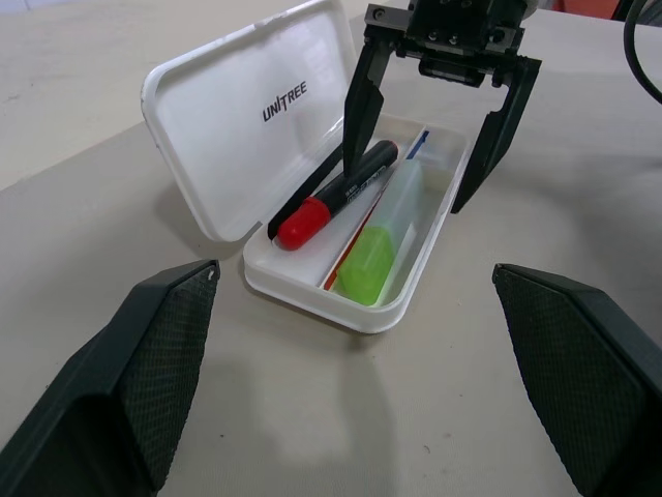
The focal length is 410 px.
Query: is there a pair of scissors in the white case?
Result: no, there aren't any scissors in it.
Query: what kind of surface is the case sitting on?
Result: a plain, light-colored tabletop
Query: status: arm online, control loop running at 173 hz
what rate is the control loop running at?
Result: the control loop is running at 173 hz.
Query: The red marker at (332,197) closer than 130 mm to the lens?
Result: No.
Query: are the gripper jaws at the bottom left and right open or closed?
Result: wide open
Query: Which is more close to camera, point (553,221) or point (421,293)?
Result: Point (421,293) sits closer.
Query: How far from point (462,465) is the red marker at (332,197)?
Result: About 126 mm apart.
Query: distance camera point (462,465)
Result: Somewhere near 131 mm.
